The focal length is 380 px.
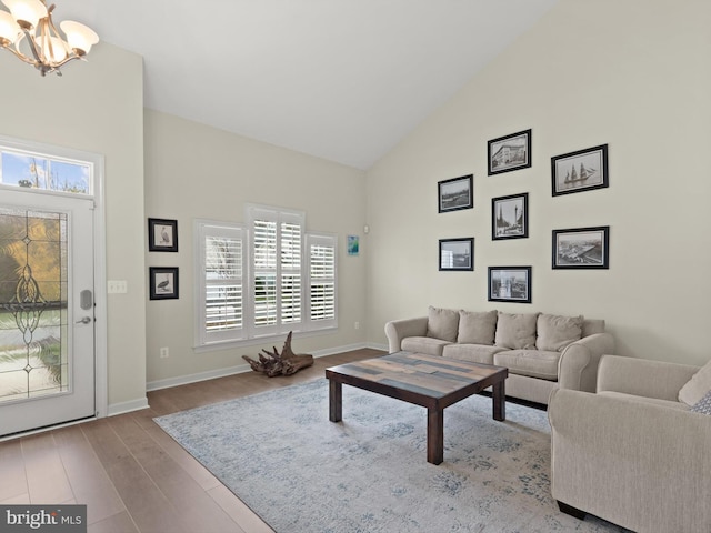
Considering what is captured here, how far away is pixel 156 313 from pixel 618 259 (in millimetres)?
5014

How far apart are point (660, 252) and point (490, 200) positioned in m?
1.90

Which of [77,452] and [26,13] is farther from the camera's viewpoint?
[77,452]

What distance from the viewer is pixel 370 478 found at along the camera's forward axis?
2.38 meters

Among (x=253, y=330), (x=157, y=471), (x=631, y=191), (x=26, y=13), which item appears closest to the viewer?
(x=26, y=13)

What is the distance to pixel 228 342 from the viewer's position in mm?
4805

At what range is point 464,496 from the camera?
2.17 metres

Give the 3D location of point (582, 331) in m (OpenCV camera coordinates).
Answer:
(2.38, 0.68, 3.93)

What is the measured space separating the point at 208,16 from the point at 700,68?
4.46 meters

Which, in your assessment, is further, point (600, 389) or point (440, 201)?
point (440, 201)

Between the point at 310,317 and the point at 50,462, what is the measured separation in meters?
3.50

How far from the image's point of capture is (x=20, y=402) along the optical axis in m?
3.04

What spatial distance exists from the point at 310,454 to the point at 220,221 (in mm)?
3114

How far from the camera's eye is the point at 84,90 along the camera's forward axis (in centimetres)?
335

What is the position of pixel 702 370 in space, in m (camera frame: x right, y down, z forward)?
(2.22, 0.66, 2.40)

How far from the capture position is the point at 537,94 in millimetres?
4461

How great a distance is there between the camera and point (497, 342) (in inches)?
172

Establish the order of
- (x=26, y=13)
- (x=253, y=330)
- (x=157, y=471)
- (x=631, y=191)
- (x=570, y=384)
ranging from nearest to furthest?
1. (x=26, y=13)
2. (x=157, y=471)
3. (x=570, y=384)
4. (x=631, y=191)
5. (x=253, y=330)

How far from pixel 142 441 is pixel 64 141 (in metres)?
2.61

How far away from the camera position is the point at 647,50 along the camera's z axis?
367cm

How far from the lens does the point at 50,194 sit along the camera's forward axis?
319cm

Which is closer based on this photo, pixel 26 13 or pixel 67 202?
pixel 26 13

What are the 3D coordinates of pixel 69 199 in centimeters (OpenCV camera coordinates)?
(-250, -59, 328)
